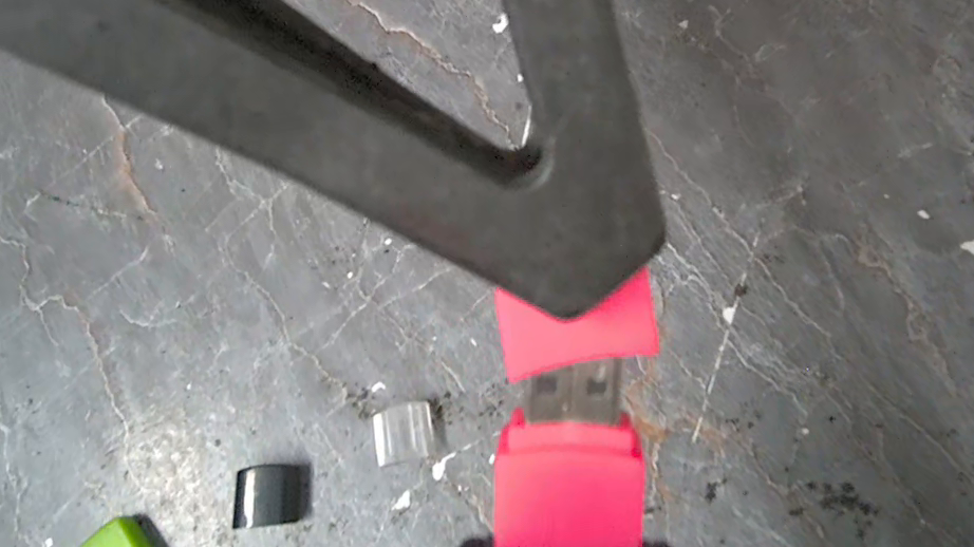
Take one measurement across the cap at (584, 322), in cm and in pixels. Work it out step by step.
Actual span ≈ 1.8 cm
Edge pixels: (500, 337), (655, 311)
Apparent span = √((655 − 500)² + (337 − 311)²) = 157 px
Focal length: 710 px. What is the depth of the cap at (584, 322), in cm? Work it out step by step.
Distance = focal length × actual span ÷ apparent span = 710 × 1.8 ÷ 157 = 8.1 cm
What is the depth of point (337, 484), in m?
0.201
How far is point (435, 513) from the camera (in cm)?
19.8
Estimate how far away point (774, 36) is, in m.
0.244
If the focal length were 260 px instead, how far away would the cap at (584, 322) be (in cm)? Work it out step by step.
Distance = focal length × actual span ÷ apparent span = 260 × 1.8 ÷ 157 = 3.0 cm
